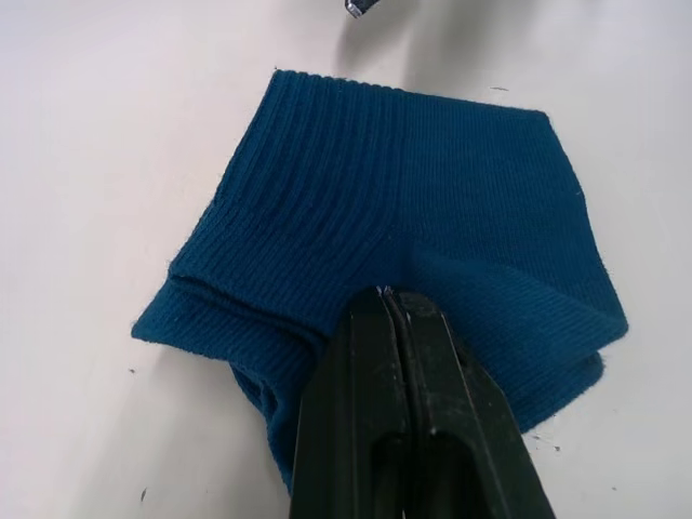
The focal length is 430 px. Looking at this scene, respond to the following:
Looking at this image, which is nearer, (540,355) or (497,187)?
(540,355)

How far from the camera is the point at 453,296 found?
92 millimetres

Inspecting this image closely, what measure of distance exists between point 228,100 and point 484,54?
97 mm

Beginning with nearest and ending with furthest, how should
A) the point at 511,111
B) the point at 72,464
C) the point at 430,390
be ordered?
the point at 430,390, the point at 72,464, the point at 511,111

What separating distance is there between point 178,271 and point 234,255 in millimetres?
12

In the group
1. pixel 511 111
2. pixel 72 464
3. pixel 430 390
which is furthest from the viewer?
pixel 511 111

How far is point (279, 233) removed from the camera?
10.0 centimetres

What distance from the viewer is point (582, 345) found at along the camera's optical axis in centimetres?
8.1

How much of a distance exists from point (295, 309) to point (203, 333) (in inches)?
0.74

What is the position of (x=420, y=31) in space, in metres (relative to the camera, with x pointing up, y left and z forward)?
(0.090, -0.031, 0.168)

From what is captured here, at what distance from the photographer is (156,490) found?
0.304ft

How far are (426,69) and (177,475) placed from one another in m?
0.150

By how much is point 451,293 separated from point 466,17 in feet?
0.439

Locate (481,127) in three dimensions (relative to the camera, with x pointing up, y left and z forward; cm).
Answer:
(3.9, -4.1, 12.5)

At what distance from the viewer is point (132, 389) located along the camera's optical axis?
101mm

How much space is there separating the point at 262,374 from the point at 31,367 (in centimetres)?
6.3

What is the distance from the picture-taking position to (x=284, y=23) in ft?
0.566

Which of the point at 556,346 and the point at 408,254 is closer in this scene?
the point at 556,346

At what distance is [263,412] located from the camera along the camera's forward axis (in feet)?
0.309

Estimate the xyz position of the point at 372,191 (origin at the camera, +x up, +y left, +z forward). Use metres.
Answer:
(0.017, -0.008, 0.110)

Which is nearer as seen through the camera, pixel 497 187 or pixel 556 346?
pixel 556 346

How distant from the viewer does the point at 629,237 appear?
114 mm

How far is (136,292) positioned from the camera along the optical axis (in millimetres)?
111
